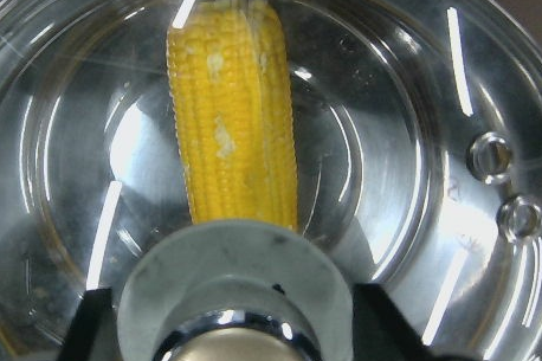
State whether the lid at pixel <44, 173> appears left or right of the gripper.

Left for the lid at pixel <44, 173>.

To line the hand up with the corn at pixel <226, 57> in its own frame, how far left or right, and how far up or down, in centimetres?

You'd move 0.2 centimetres to the right and 7.2 centimetres up.

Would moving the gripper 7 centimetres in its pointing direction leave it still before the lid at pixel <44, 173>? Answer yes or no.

yes

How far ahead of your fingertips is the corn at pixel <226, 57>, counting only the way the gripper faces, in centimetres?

Estimated 6.7 centimetres.

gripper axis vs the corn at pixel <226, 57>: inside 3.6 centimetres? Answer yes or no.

no

